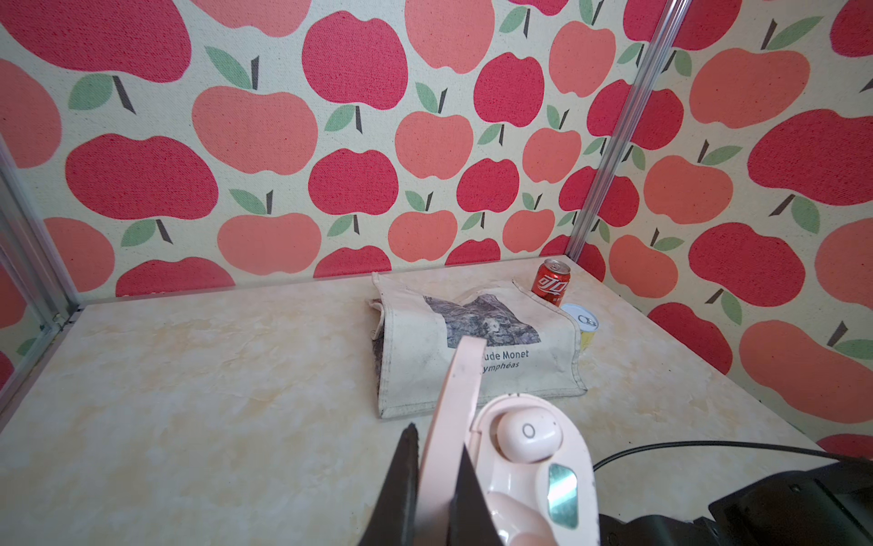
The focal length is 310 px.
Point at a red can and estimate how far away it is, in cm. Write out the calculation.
Location: (553, 275)
Opposite edges: (544, 299), (559, 261)
Apparent span = √((559 - 544)² + (299 - 261)²) = 41 px
Actual span ≈ 8.1 cm
Distance = focal length · actual span / apparent span = 310 · 8.1 / 41 = 61.2 cm
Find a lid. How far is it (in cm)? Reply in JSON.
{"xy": [577, 311], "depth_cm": 61.2}
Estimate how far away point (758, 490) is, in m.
0.192
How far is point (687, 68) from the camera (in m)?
0.712
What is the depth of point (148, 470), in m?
0.339
